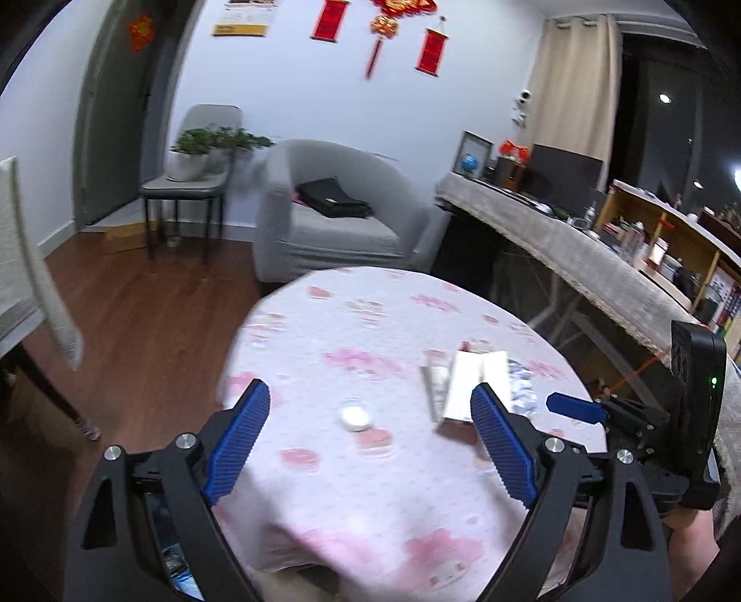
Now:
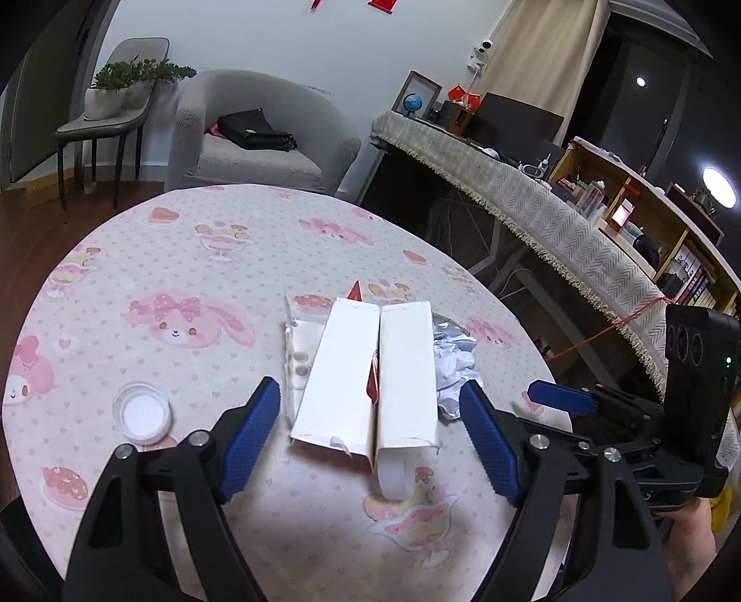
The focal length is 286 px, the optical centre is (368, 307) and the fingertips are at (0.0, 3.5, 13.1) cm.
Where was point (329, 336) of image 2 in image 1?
[457, 374]
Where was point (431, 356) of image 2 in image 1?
[507, 378]
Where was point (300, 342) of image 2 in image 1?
[436, 378]
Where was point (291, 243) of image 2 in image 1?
[411, 315]
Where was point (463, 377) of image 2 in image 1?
[524, 393]
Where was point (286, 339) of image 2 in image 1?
[428, 376]
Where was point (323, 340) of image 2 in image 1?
[454, 374]
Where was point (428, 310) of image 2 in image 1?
[504, 356]
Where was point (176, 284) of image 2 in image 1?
[349, 342]
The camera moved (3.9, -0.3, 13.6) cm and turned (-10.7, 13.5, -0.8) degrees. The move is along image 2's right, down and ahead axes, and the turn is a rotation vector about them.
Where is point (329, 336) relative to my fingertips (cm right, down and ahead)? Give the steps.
Same point in image 1: (457, 374)
Lens distortion: too large to triangulate
Depth ≈ 13.3 cm
Right of the camera = (x - centre x) * depth / focal length = (329 - 368) * 13.3 / 286 = -1.8 cm
Down from the camera = (y - centre y) * depth / focal length = (336 - 307) * 13.3 / 286 = 1.3 cm
Offset = (right, down, depth) - fingertips = (-1.8, 1.3, 13.3) - (0.0, 3.5, 13.1) = (-1.8, -2.2, 0.2) cm
Is that point where the fingertips would close? no
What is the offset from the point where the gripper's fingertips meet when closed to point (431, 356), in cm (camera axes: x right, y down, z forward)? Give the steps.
Same point in image 1: (507, 378)
Lens distortion: too large to triangulate
Depth ≈ 11.6 cm
Right of the camera = (x - centre x) * depth / focal length = (431 - 368) * 11.6 / 286 = 2.6 cm
Down from the camera = (y - centre y) * depth / focal length = (356 - 307) * 11.6 / 286 = 2.0 cm
Offset = (right, down, depth) - fingertips = (2.6, 2.0, 11.6) - (0.0, 3.5, 13.1) = (2.6, -1.5, -1.5) cm
Is that point where the fingertips would close? maybe
